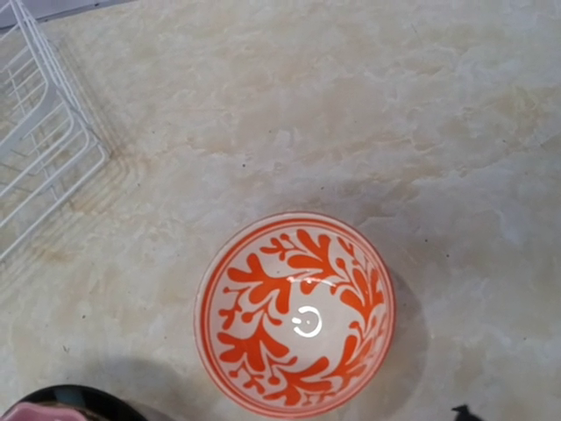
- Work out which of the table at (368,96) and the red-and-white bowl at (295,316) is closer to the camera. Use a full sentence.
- From the camera's viewpoint, the closer of the table at (368,96) and the red-and-white bowl at (295,316) is the red-and-white bowl.
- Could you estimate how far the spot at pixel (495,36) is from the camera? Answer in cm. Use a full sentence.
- In camera coordinates, the spot at pixel (495,36) has a depth of 32.9 cm.
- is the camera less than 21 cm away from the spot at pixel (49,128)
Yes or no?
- no
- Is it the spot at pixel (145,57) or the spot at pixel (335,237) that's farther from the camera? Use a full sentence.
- Of the spot at pixel (145,57) and the spot at pixel (335,237), the one sitting further away is the spot at pixel (145,57).
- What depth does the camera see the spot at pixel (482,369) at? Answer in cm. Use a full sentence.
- The spot at pixel (482,369) appears at a camera distance of 24.6 cm.
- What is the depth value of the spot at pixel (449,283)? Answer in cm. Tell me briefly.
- The depth of the spot at pixel (449,283) is 27.2 cm.
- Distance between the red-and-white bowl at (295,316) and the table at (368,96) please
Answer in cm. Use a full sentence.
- The real-world distance between the red-and-white bowl at (295,316) and the table at (368,96) is approximately 18.0 cm.
